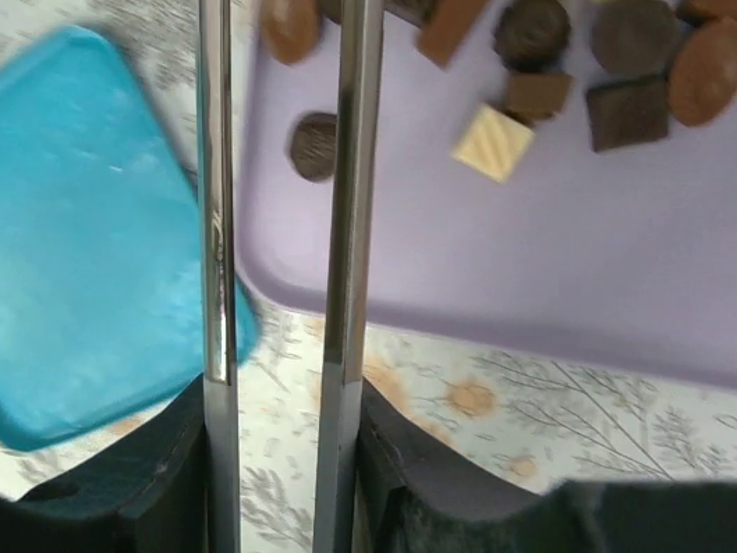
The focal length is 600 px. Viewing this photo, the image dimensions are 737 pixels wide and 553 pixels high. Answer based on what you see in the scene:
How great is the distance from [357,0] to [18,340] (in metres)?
0.309

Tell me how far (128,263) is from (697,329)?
0.268 meters

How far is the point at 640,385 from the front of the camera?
0.294 metres

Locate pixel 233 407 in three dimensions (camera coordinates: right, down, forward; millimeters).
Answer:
(-24, 23, 103)

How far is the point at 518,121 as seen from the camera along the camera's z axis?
256 mm

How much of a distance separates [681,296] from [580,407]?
67 mm

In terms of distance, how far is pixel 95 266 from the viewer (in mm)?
302

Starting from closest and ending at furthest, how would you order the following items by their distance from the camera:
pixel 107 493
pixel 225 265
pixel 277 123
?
pixel 107 493 → pixel 225 265 → pixel 277 123

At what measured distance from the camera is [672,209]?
27.2 cm

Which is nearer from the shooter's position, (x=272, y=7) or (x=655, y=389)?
(x=272, y=7)

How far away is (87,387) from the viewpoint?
12.64 inches

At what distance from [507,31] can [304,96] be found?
0.287 feet

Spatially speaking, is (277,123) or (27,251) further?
(27,251)

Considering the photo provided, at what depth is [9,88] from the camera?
11.15 inches

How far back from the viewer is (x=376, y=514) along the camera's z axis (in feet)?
0.256

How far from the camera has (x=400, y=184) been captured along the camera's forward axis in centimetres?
27.9

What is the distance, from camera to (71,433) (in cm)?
32.9

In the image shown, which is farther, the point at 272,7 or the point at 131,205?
the point at 131,205

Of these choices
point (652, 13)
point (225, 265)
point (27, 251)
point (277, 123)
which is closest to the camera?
point (225, 265)

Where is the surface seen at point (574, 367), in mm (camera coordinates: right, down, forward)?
(95, 43, 295)

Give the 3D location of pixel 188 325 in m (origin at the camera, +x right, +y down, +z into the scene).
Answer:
(-0.094, 0.025, 0.304)

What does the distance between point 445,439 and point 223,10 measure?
26.0 centimetres

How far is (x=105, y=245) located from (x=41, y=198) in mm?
42
